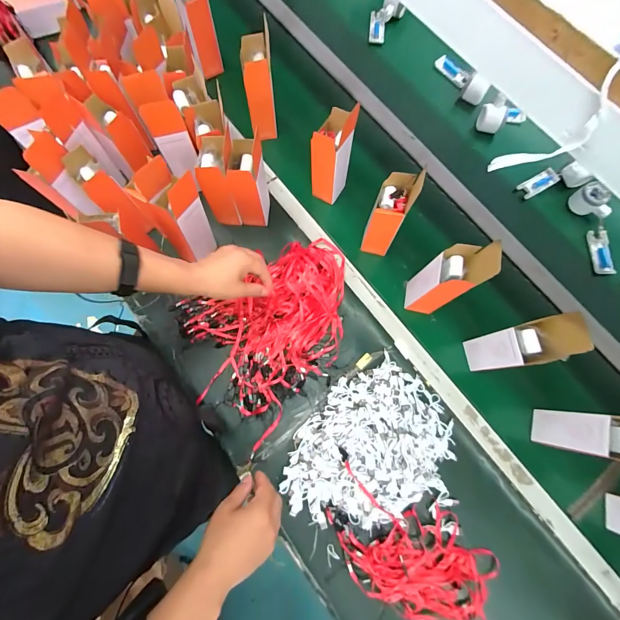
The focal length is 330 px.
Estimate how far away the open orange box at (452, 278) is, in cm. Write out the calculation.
Edge pixels: (403, 303), (501, 246)
True size ≈ 21.2 cm
Apparent size = √((501 − 403)² + (303 − 246)²) = 113 px
Depth = focal length × true size / apparent size = 330 × 21.2 / 113 = 61.9 cm
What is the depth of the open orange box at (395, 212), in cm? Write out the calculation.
Edge pixels: (423, 169), (375, 255)
True size ≈ 19.9 cm
Apparent size = √((423 − 375)² + (255 − 169)²) = 98 px
Depth = focal length × true size / apparent size = 330 × 19.9 / 98 = 67.0 cm
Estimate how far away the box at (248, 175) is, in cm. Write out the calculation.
Edge pixels: (240, 138), (254, 226)
True size ≈ 18.3 cm
Apparent size = √((254 − 240)² + (226 − 138)²) = 89 px
Depth = focal length × true size / apparent size = 330 × 18.3 / 89 = 67.9 cm
